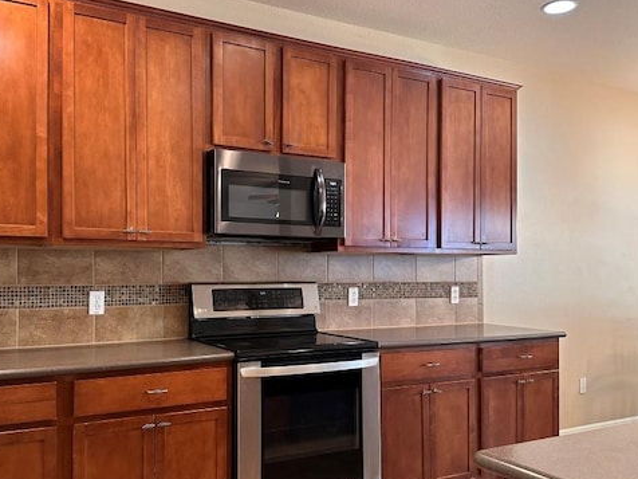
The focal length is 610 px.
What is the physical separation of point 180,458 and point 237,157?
137 centimetres

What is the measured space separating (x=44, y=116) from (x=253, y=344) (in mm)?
1365

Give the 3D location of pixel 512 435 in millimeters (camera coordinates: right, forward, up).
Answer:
(1096, 3519, -1113)

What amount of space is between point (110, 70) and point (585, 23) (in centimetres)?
279

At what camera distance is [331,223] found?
3.19 m

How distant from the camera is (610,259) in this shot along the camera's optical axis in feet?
16.5

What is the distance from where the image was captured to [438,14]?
364 centimetres

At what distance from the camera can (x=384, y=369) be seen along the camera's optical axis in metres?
3.10

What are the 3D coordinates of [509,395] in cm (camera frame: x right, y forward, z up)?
(108, 353, -89)

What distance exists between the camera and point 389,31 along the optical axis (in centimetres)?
393

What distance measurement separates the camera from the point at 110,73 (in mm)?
2651

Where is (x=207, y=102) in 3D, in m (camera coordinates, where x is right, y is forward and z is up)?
(-0.53, 2.91, 0.65)

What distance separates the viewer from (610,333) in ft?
16.4

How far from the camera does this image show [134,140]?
2693 millimetres

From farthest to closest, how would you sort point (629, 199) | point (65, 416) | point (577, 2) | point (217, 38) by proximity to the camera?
point (629, 199) → point (577, 2) → point (217, 38) → point (65, 416)

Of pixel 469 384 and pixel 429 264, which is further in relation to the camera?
pixel 429 264

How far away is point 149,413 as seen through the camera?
243 cm

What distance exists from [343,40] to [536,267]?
2.16m

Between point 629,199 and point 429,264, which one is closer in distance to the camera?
point 429,264

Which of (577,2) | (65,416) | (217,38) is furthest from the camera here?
(577,2)

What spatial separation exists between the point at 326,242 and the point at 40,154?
150cm

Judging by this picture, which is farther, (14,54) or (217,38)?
(217,38)

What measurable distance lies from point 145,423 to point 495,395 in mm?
1990
